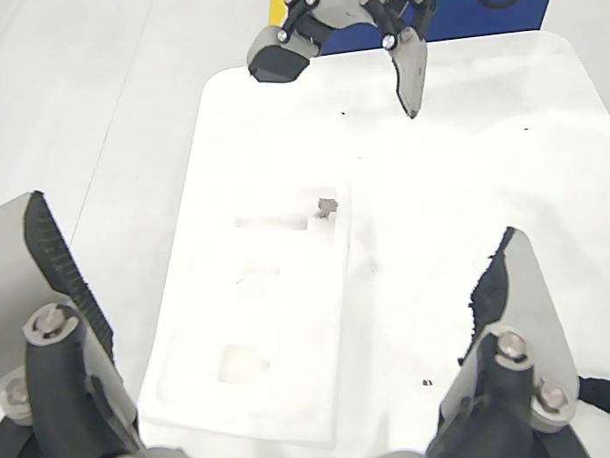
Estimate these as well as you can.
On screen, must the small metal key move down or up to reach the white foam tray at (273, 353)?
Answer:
down
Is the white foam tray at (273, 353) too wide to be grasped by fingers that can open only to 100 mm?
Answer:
yep
